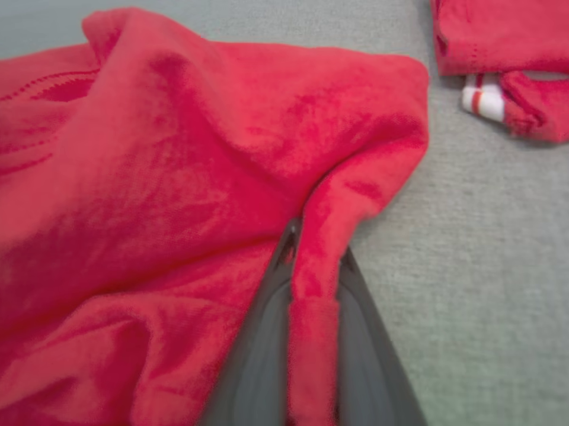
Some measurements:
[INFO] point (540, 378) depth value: 3 inches
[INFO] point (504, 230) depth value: 4 inches
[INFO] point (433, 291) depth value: 4 inches
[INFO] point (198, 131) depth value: 3 inches
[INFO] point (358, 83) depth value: 4 inches
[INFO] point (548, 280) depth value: 3 inches
